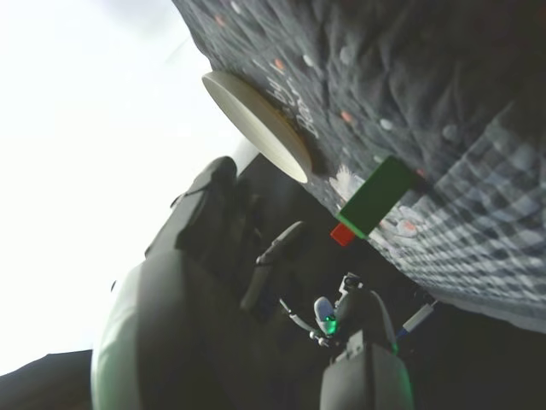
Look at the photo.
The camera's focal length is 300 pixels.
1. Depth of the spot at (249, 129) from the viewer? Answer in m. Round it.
Somewhere near 0.45 m.
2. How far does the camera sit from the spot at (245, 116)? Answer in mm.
It's about 439 mm away.
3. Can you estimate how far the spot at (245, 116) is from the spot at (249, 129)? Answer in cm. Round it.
Just about 2 cm.
